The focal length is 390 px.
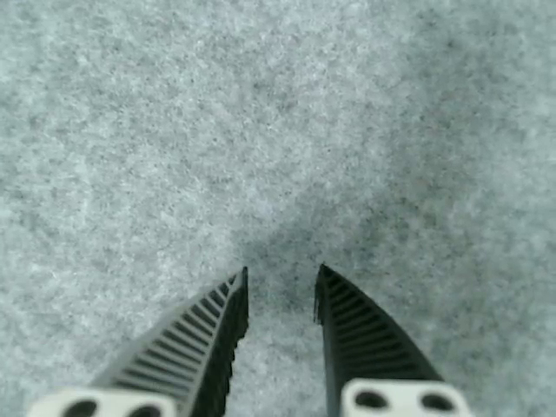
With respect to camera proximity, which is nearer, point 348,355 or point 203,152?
point 348,355

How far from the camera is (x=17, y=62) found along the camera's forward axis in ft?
0.391

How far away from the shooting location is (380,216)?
13.5cm

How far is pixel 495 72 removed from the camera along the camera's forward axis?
0.132 metres

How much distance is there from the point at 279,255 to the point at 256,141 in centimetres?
3.9

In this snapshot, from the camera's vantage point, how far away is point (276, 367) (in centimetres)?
14.1

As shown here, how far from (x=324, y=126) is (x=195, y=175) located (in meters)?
0.045

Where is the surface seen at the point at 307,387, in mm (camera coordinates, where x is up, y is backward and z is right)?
(-66, -143, 14)

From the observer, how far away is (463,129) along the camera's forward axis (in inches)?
5.27

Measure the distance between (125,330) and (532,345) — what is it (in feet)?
0.483

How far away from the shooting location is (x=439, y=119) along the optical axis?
0.436 feet

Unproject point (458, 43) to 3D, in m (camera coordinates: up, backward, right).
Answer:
(0.053, -0.130, 0.062)

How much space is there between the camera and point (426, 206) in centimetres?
13.6

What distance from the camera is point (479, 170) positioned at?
13.6 cm

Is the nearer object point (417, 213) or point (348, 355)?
point (348, 355)

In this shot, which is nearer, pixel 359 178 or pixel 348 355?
pixel 348 355

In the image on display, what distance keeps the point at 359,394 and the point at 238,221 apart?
0.074m

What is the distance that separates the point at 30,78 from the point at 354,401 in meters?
0.125

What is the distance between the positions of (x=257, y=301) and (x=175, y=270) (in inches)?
1.19

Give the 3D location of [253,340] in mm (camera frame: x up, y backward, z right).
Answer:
(-48, -139, -6)

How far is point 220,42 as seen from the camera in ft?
0.405
